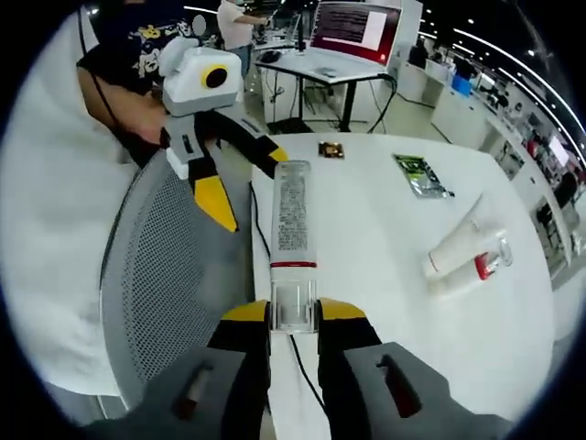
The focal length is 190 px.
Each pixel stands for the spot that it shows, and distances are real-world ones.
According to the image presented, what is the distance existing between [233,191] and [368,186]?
27.4 cm

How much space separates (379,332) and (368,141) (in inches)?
18.45

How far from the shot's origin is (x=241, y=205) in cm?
34.6

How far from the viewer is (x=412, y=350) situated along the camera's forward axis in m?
0.208

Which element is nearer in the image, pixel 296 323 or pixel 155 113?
pixel 296 323

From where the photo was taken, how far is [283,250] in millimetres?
114

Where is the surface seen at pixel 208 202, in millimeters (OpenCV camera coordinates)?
(-67, -11, 140)

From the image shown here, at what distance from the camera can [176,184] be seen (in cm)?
22.8

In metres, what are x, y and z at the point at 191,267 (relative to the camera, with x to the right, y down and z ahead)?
(-0.132, 0.066, 0.219)

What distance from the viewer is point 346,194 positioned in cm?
37.6

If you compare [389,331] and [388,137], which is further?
[388,137]

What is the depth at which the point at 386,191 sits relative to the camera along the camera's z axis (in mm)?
386

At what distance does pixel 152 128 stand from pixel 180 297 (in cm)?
19.9

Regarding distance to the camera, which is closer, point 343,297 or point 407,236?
point 343,297

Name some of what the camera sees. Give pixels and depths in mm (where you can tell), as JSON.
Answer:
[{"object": "white table", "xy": [385, 275], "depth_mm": 283}, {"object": "screen", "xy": [352, 27]}, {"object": "grey mesh chair", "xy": [169, 284]}, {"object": "person", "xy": [128, 55]}, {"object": "red band", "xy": [293, 264]}]

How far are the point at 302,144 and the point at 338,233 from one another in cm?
25.9

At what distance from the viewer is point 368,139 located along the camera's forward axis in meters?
0.495

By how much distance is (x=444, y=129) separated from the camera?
6.493ft
